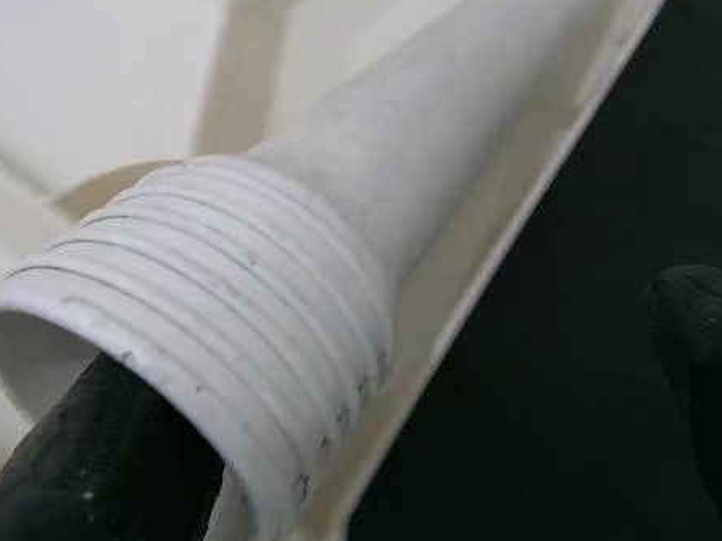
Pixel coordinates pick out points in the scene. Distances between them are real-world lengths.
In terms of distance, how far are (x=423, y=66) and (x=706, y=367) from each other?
0.073 metres

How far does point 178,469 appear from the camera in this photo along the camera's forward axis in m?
0.069

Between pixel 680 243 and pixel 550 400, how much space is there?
0.091 meters

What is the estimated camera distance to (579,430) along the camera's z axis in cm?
18.4

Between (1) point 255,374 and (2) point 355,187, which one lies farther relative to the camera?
(2) point 355,187

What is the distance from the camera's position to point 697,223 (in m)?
0.242

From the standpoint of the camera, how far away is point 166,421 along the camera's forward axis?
0.222 ft

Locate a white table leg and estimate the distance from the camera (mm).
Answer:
(371, 231), 87 mm

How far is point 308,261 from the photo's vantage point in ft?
0.237

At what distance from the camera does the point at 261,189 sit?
0.245 feet

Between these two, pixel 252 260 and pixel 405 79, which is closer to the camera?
pixel 252 260

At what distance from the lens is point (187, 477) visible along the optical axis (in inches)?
2.74

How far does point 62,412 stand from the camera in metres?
0.067

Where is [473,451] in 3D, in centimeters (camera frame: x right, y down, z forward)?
(3.0, 4.8, 17.6)

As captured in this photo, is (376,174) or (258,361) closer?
(258,361)

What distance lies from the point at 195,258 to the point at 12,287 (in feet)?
0.061

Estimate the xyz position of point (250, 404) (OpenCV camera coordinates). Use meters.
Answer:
(-0.010, 0.012, 0.063)
